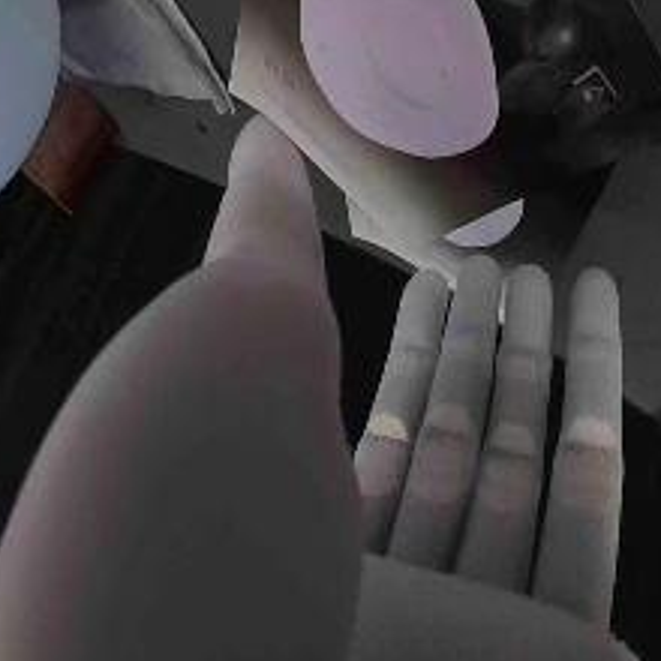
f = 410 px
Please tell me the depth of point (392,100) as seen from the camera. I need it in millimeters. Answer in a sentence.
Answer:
From the viewpoint of this photo, point (392,100) is 157 mm away.
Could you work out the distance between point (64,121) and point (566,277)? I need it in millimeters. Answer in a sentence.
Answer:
distance from point (64,121) to point (566,277) is roughly 509 mm
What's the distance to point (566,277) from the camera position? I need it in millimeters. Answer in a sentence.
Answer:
From the viewpoint of this photo, point (566,277) is 189 mm away.
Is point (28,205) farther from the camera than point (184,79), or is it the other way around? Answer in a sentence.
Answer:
Of point (28,205) and point (184,79), the camera is farther from point (28,205).
